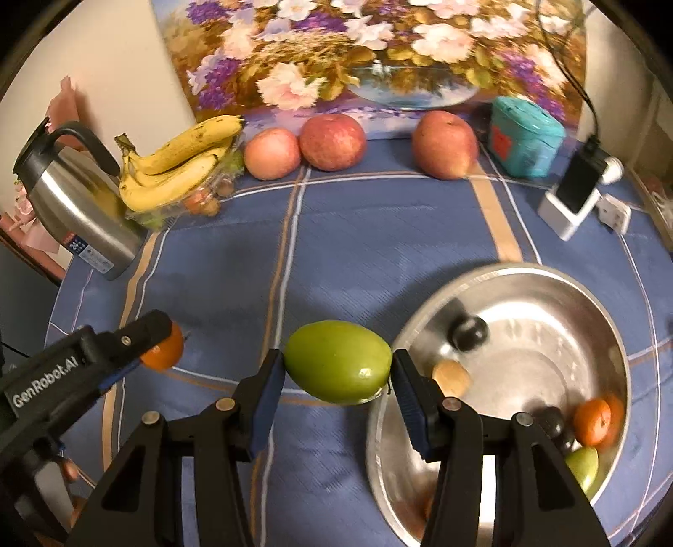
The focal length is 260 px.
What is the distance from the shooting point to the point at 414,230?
8.76 inches

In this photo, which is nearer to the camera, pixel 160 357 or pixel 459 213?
pixel 160 357

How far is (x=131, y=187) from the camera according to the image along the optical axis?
0.822ft

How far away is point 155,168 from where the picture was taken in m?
0.26

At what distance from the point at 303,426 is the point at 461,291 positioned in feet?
0.49

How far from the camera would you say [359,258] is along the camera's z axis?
0.725 feet

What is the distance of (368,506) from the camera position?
0.439 ft

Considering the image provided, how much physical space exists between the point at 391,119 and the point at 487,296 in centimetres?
25.2

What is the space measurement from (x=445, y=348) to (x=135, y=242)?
0.42 metres

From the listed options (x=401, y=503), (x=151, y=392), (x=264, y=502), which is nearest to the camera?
(x=401, y=503)

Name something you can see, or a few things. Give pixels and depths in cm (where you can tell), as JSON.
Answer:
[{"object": "teal box", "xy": [526, 141], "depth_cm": 18.8}, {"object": "steel bowl", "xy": [597, 303]}, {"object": "charger", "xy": [574, 198]}, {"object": "green fruit", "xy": [337, 362], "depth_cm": 9.9}, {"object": "flower painting", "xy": [379, 51]}, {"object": "steel kettle", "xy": [76, 202]}]

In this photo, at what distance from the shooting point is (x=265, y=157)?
0.26 meters

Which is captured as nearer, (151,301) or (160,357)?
(160,357)

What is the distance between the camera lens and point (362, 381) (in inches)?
3.84

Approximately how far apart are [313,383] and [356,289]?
117mm

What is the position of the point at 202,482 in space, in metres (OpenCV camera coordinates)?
(-0.032, 0.047, 0.043)

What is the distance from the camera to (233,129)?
9.17 inches

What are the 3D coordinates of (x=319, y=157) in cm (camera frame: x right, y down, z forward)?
(-1.8, -14.7, 26.2)
